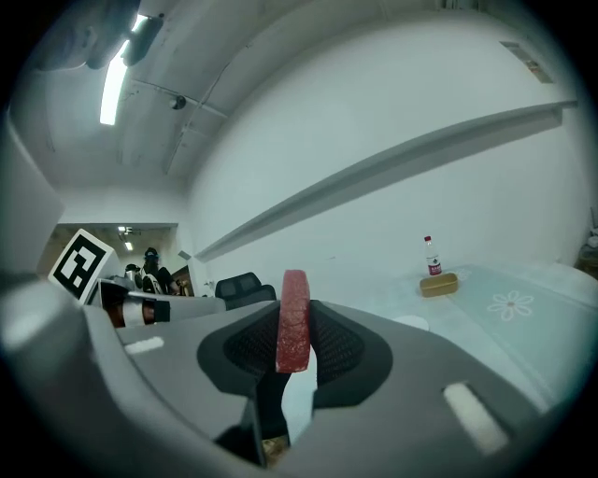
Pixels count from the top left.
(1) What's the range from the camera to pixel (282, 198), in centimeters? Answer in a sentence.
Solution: The estimated depth of pixel (282, 198) from the camera is 105 cm.
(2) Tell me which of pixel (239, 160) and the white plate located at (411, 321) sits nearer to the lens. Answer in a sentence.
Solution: Looking at pixel (239, 160) and the white plate located at (411, 321), what sits nearer the lens is the white plate located at (411, 321).
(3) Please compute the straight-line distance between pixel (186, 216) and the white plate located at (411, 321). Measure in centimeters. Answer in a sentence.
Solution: The straight-line distance between pixel (186, 216) and the white plate located at (411, 321) is 347 cm.
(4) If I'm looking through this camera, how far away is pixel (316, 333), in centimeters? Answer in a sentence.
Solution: From where the picture was taken, pixel (316, 333) is about 9 cm away.
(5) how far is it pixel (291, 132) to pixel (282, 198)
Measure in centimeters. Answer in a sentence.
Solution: The 3D distance between pixel (291, 132) and pixel (282, 198) comes to 56 cm.
